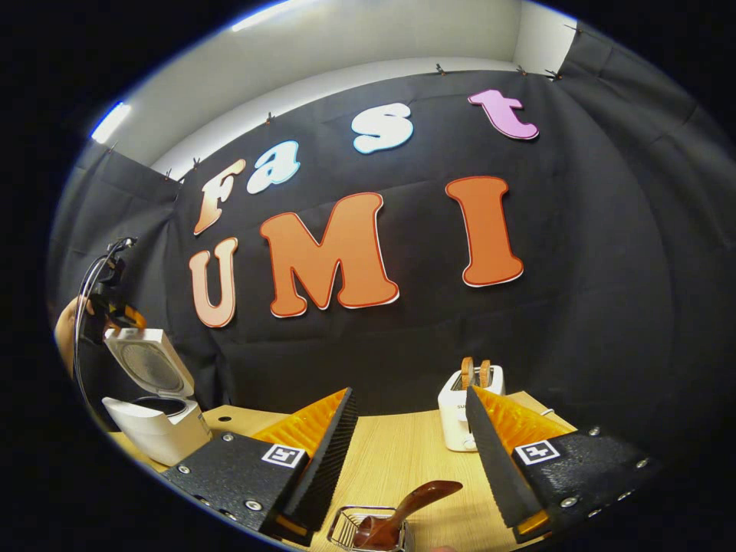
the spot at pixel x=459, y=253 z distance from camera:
21 inches
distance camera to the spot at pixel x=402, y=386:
23 inches
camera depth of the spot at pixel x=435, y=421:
20 inches
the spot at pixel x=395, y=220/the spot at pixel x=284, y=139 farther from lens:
the spot at pixel x=284, y=139
